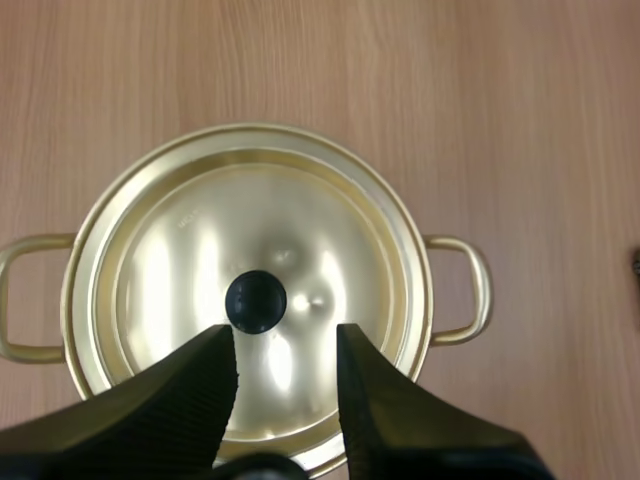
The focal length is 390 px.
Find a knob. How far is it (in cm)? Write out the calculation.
Pixel: (257, 301)
Edge pixels: (256, 270), (256, 334)
Apparent size = 334 − 270 = 64 px
Physical size ≈ 2.8 cm
Distance from the camera = focal length × physical size ÷ apparent size = 390 × 2.8 ÷ 64 = 17.1 cm
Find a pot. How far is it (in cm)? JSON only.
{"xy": [483, 292], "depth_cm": 18.0}
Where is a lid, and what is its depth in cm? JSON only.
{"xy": [330, 221], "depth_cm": 19.6}
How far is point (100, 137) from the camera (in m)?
0.251
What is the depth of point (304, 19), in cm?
28.2
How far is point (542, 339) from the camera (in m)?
0.279
